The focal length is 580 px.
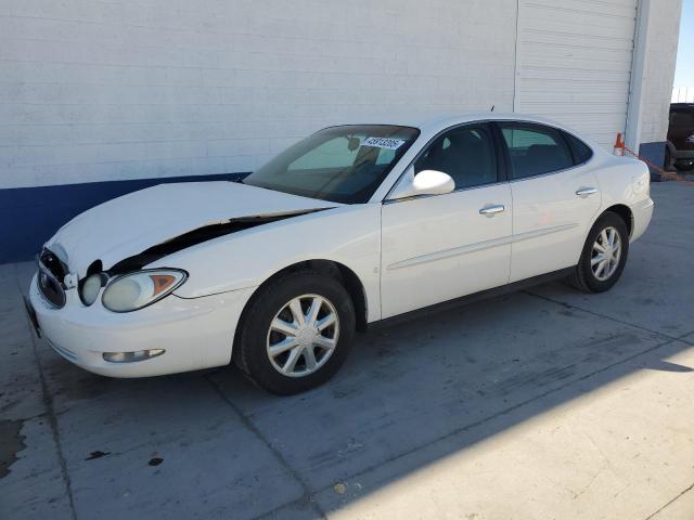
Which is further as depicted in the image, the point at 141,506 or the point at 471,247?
the point at 471,247

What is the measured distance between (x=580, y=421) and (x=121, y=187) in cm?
550

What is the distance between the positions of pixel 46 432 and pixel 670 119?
15243mm

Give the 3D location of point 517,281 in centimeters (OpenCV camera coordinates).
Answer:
(124, 15, 418)

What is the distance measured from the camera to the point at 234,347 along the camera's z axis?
9.92 ft

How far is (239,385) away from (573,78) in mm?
10275

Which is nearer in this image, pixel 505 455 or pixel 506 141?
pixel 505 455

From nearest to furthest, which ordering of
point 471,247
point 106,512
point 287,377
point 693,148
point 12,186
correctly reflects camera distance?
point 106,512 → point 287,377 → point 471,247 → point 12,186 → point 693,148

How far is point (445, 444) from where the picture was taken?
276 centimetres

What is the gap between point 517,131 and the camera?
4.24 metres

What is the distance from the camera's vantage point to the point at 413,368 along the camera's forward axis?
357cm

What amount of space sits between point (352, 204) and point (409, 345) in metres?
1.13

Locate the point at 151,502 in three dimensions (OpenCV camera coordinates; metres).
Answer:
(-0.82, 1.01, 2.41)

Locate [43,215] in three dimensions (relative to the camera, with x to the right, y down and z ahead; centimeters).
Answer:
(-328, -49, 625)

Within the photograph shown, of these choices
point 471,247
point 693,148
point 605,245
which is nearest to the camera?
point 471,247

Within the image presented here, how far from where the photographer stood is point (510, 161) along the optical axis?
404 centimetres

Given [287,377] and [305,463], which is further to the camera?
[287,377]

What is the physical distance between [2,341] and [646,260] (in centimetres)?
586

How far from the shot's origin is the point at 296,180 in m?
3.93

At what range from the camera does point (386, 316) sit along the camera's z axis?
352 cm

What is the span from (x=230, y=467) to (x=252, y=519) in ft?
1.24

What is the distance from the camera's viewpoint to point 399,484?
8.11ft

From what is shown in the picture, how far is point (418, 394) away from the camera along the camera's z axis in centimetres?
325
